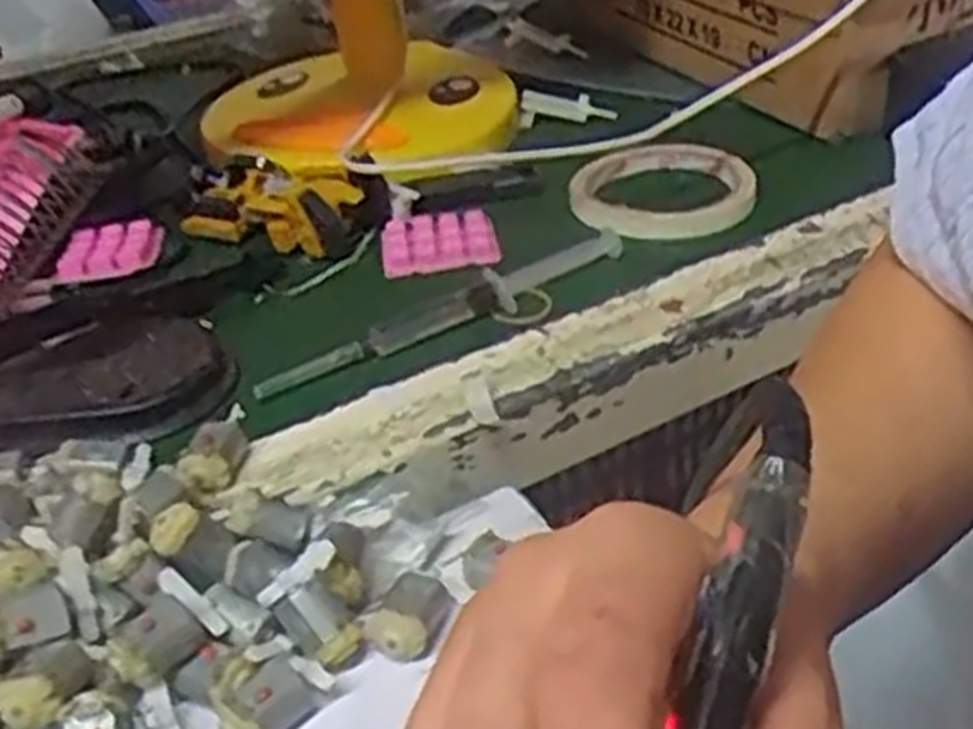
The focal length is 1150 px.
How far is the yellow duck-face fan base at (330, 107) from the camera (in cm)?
69.8
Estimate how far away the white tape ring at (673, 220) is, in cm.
61.9
